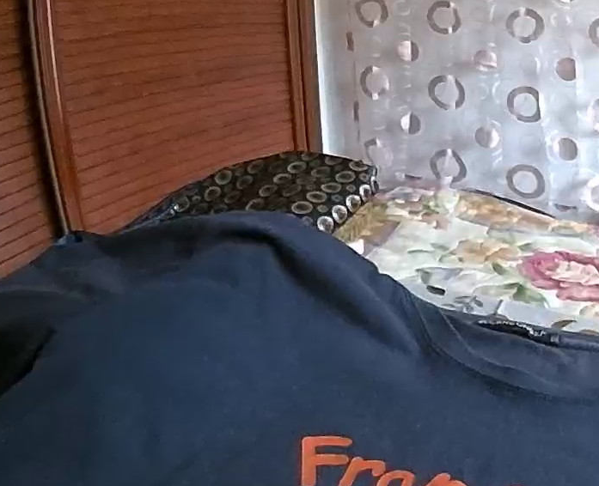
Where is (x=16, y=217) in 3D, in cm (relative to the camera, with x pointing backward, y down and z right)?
(-83.8, -6.6, -47.5)

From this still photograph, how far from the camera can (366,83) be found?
2308 mm

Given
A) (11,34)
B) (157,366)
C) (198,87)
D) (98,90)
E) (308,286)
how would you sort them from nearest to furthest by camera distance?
1. (157,366)
2. (308,286)
3. (11,34)
4. (98,90)
5. (198,87)

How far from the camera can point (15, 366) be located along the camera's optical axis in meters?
0.377

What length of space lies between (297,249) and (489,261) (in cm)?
79.8

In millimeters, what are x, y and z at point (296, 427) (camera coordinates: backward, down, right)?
(-308, 107, -2)

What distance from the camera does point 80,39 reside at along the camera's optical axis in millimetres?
889

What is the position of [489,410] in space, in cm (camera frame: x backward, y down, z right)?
(-30.3, 9.8, 11.4)

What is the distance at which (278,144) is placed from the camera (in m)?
1.424

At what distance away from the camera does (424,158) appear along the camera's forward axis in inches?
88.99

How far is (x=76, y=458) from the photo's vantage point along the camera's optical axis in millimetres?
295

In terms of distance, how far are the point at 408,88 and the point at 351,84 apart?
0.268 meters

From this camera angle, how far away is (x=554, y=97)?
1873 mm

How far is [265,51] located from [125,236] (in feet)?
3.078

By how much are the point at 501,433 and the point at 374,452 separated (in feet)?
0.246

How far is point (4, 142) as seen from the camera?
31.23 inches

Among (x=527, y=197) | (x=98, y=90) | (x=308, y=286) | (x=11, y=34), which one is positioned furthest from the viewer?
(x=527, y=197)

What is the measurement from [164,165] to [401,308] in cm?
81.4

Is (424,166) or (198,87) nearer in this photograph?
(198,87)

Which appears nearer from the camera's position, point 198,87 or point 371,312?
point 371,312

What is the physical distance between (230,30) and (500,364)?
1.083 m

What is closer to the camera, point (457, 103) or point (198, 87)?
point (198, 87)

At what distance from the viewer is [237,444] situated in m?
0.298
